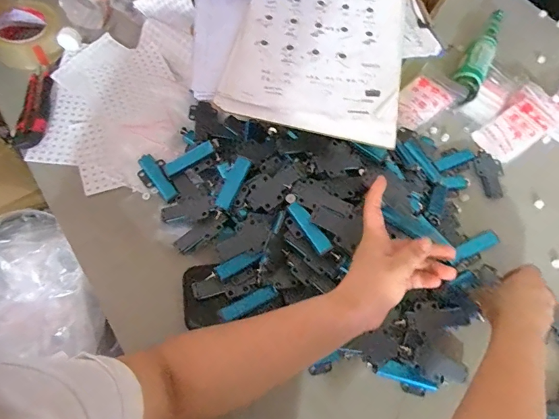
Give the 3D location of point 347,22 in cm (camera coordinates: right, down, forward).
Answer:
(9.7, -26.9, 53.6)

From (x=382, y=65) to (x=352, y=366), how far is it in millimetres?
388

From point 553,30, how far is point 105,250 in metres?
0.932

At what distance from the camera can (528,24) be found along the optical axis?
76.4 centimetres

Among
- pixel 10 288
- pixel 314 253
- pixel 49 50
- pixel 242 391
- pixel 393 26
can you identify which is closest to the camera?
pixel 242 391

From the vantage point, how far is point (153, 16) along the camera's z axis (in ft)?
1.912

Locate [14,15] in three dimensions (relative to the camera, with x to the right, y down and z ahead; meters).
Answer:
(-0.445, -0.326, 0.597)

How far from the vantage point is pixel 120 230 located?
503 mm

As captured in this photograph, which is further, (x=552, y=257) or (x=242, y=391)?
(x=552, y=257)

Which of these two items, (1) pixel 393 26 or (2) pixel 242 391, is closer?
(2) pixel 242 391

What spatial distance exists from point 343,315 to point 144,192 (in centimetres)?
32.5

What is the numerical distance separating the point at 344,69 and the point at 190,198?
27.1 centimetres

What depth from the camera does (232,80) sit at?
0.469 m

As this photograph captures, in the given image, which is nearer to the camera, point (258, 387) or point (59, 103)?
point (258, 387)

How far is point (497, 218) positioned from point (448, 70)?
291 mm

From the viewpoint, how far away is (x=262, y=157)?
0.504 m

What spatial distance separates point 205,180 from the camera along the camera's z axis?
0.509 m

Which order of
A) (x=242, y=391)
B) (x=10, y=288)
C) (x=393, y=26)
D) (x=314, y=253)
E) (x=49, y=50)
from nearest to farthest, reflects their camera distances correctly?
(x=242, y=391)
(x=314, y=253)
(x=393, y=26)
(x=49, y=50)
(x=10, y=288)

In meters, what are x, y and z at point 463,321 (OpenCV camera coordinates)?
(0.228, 0.140, 0.473)

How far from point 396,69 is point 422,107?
0.144m

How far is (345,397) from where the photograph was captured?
44.8cm

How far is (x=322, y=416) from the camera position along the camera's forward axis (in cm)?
44.0

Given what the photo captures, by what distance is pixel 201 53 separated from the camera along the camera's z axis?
19.09 inches
